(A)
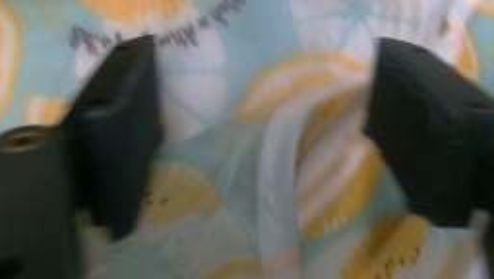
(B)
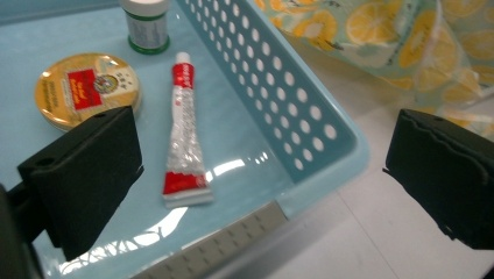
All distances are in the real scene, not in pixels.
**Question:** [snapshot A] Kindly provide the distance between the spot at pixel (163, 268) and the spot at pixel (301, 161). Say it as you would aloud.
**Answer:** Four centimetres.

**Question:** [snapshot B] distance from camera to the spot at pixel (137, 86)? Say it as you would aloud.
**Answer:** Twenty centimetres.

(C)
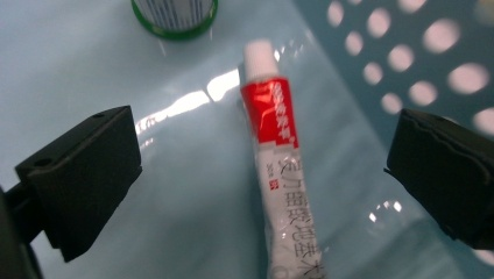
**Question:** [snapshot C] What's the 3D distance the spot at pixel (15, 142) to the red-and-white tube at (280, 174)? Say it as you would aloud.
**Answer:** Twelve centimetres.

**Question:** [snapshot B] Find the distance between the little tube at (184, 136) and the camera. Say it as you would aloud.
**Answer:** Nineteen centimetres.

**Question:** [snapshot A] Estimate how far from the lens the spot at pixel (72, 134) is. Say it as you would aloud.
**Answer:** Seven centimetres.

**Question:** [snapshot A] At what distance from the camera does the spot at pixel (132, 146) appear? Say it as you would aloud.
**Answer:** Eight centimetres.

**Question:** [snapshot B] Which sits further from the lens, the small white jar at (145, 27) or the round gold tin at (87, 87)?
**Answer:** The small white jar.

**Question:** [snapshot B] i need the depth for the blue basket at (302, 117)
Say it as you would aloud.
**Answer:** Seventeen centimetres.

